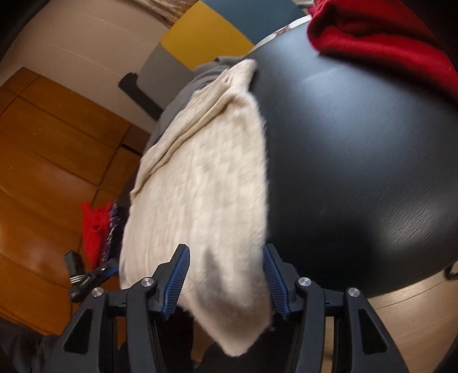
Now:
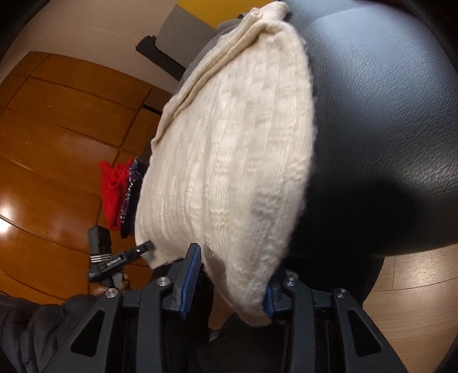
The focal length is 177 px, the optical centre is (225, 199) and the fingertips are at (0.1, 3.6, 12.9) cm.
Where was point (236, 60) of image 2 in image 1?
[207, 128]
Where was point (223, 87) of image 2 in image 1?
[196, 158]
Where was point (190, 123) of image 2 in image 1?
[167, 186]
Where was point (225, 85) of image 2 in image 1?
[197, 156]
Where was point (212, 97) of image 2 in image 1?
[187, 166]
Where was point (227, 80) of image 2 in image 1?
[199, 150]
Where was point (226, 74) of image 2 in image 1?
[198, 142]
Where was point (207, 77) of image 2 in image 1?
[181, 140]
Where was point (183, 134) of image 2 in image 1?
[162, 196]
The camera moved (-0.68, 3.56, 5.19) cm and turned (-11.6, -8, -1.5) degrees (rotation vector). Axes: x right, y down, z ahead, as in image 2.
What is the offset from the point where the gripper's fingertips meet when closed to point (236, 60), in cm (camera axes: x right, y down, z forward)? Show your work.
Same point in image 1: (207, 128)
Lens distortion: too large to triangulate
Depth ≈ 19.5 cm
Right of the camera ≈ 1.6 cm
Down from the camera ≈ -19.9 cm
Offset = (right, down, depth) - fingertips = (1.6, -19.9, 19.5) - (0.1, 3.6, 12.9) = (1.5, -23.5, 6.6) cm
Would the fingertips close on that exact spot? no
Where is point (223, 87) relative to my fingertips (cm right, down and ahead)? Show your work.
Same point in image 1: (196, 158)
Lens distortion: too large to triangulate
Depth ≈ 19.3 cm
Right of the camera ≈ -0.3 cm
Down from the camera ≈ -14.2 cm
Offset = (right, down, depth) - fingertips = (-0.3, -14.2, 19.3) - (0.1, 3.6, 12.9) = (-0.4, -17.8, 6.4) cm
Would the fingertips close on that exact spot? no
